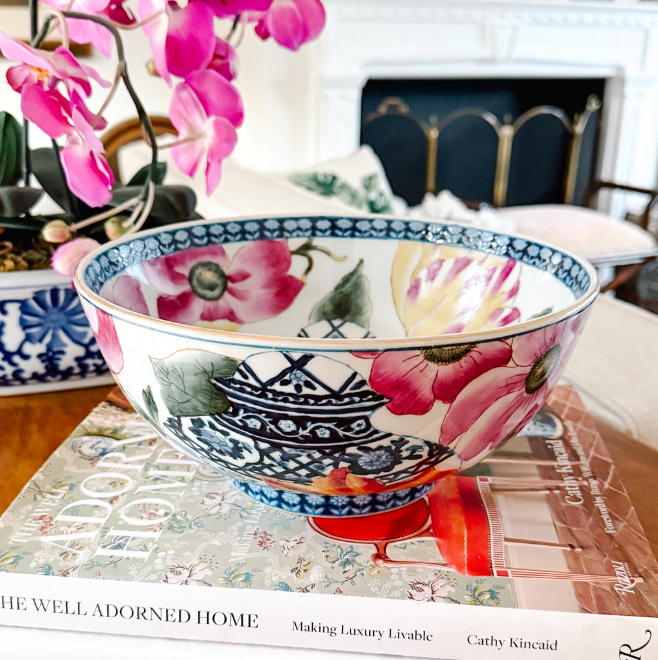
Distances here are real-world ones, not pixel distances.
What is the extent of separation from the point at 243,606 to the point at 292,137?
245 cm

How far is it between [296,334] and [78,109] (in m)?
0.19

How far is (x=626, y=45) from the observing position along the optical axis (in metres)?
3.02

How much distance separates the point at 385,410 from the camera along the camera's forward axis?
0.27 meters

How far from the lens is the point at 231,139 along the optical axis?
41 cm

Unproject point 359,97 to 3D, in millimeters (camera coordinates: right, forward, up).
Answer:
(113, 2670, 847)

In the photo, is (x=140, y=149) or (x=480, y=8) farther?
(x=480, y=8)

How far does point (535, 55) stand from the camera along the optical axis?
2.86 metres

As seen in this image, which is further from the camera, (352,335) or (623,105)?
(623,105)

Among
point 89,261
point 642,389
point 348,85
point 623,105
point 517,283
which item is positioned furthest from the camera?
point 623,105

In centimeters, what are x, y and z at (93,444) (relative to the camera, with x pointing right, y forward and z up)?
(-13, 41, -6)

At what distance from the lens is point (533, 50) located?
2.85m

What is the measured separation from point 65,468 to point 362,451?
190mm

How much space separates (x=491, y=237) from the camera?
0.44m

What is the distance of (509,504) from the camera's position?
0.35 m

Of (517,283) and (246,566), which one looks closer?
(246,566)

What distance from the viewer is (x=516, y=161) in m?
3.10

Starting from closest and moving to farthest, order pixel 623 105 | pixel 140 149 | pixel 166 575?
pixel 166 575, pixel 140 149, pixel 623 105

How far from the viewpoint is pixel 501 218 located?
2.13 meters

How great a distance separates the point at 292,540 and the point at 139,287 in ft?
0.56

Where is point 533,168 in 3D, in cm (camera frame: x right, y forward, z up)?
(88, 314, 69)

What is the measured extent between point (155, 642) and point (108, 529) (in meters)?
0.06

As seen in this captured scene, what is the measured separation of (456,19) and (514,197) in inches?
33.1
